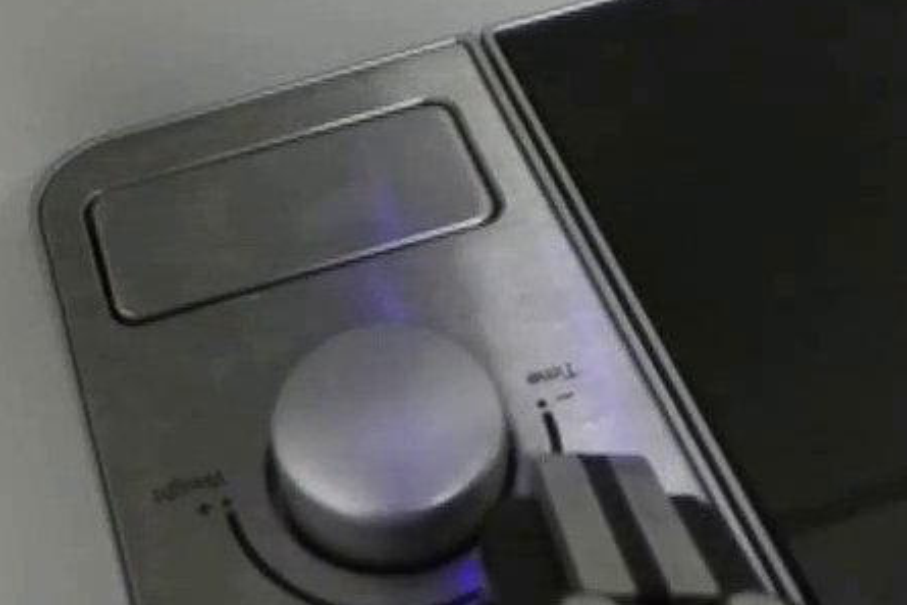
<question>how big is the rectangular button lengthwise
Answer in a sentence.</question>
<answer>It comes to about 5.9 cm.</answer>
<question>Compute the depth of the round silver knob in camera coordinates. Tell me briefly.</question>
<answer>Roughly 17.4 cm.</answer>
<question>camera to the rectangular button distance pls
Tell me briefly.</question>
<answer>About 21.1 cm from the camera.</answer>
